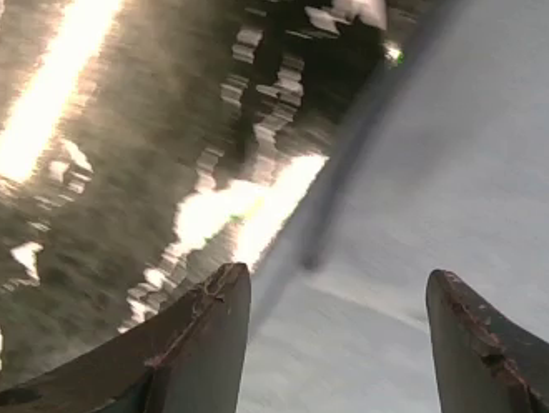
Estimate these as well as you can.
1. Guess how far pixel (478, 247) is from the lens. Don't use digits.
one hundred eighty-eight millimetres
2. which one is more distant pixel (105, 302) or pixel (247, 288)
pixel (105, 302)
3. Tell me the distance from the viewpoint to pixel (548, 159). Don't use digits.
one hundred seventy-four millimetres
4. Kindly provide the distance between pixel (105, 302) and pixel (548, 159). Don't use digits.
one hundred thirty-four millimetres
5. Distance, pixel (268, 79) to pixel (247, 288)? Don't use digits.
fifty-three millimetres
